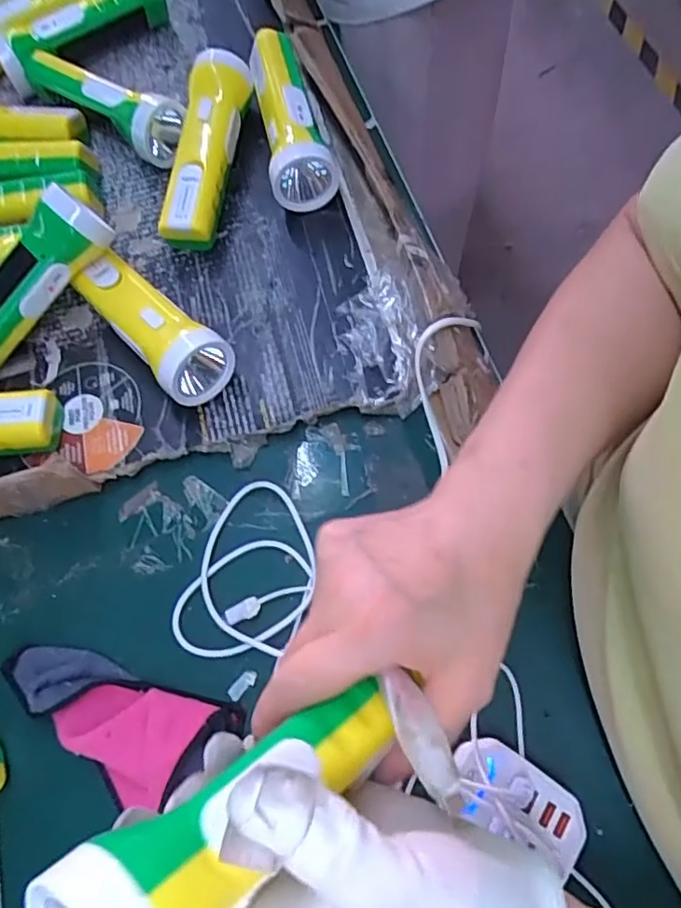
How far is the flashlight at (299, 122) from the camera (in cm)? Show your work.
Endpoints: (266, 28), (313, 211)
Real span ~ 15.7 cm
Apparent span = sqrt((313 - 266)**2 + (211 - 28)**2) = 189 px
Focal length ~ 620 px
Distance from the camera = focal length * real span / apparent span = 620 * 15.7 / 189 = 51.5 cm
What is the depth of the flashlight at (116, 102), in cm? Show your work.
Endpoints: (27, 68), (182, 126)
Real span ~ 14.5 cm
Apparent span = sqrt((182 - 27)**2 + (126 - 68)**2) = 165 px
Distance from the camera = focal length * real span / apparent span = 620 * 14.5 / 165 = 54.5 cm
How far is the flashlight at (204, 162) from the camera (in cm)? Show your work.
Endpoints: (227, 51), (187, 248)
Real span ~ 16.6 cm
Apparent span = sqrt((227 - 187)**2 + (248 - 51)**2) = 201 px
Distance from the camera = focal length * real span / apparent span = 620 * 16.6 / 201 = 51.2 cm
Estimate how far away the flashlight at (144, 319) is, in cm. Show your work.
Endpoints: (92, 263), (222, 391)
Real span ~ 13.3 cm
Apparent span = sqrt((222 - 92)**2 + (391 - 263)**2) = 182 px
Distance from the camera = focal length * real span / apparent span = 620 * 13.3 / 182 = 45.3 cm
